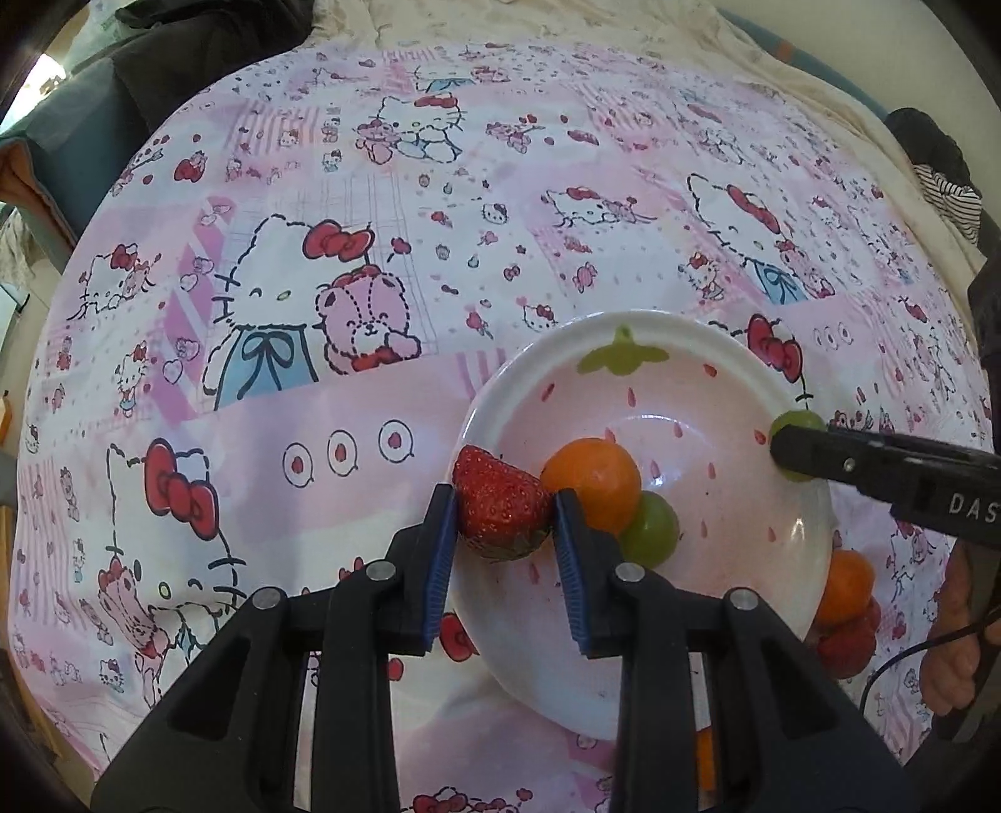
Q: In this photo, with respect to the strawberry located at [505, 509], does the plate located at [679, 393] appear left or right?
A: right
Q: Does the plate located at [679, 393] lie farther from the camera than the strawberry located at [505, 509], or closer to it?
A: farther
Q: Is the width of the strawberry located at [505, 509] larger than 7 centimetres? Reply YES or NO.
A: NO
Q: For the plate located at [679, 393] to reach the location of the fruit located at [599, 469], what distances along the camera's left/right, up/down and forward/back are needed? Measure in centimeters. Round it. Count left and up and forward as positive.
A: [+6, -3, -6]
